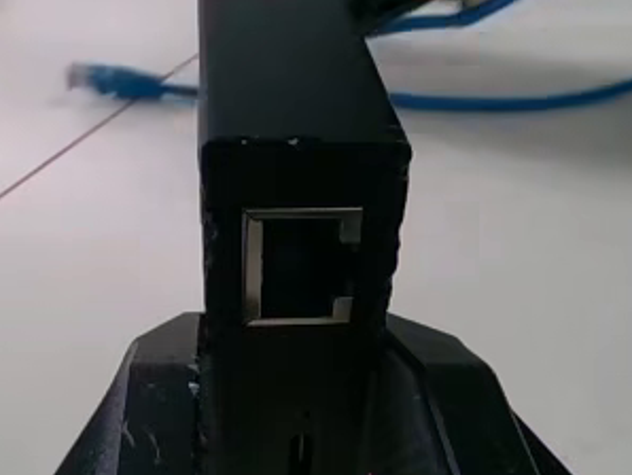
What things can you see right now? I can see a black device with a metal-edged square port, blue cabling, a thin dark line and a pale surface.
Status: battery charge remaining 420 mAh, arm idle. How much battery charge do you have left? I have 420 mAh of charge remaining.
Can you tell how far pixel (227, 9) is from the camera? 10.0 centimeters or so.
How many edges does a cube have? Twelve edges
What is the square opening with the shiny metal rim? It looks like an Ethernet port.
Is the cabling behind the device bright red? No, the cabling is blue.
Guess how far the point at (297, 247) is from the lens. 8.1 centimeters or so.
